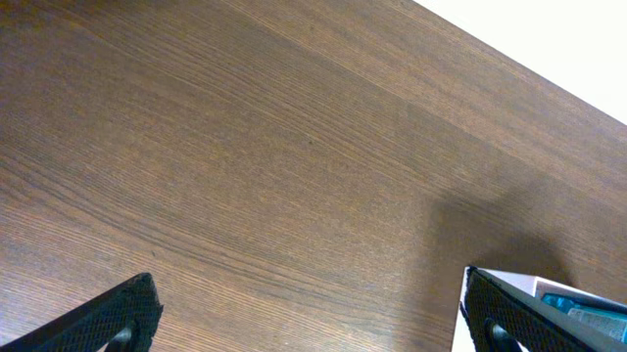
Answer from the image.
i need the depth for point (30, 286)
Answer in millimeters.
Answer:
273 mm
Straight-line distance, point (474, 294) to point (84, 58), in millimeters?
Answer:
391 mm
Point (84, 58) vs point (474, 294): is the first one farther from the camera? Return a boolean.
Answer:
true
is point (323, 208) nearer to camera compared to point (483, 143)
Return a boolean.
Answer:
true
